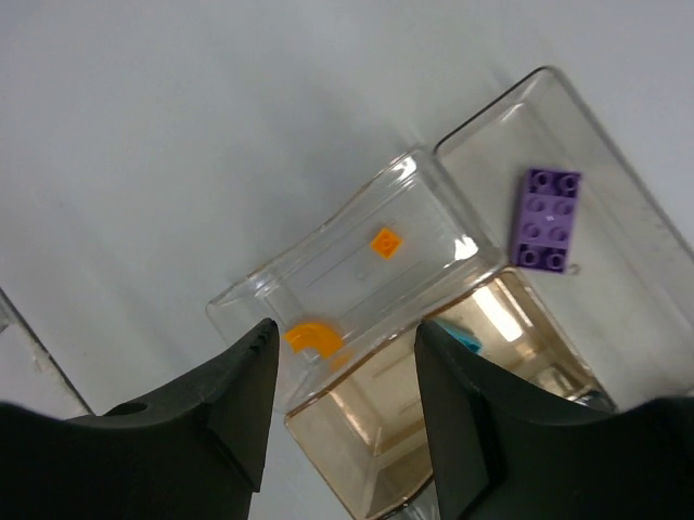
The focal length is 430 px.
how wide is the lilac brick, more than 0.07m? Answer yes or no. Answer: No
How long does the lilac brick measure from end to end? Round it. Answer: 0.06m
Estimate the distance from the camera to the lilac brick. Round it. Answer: 0.26m
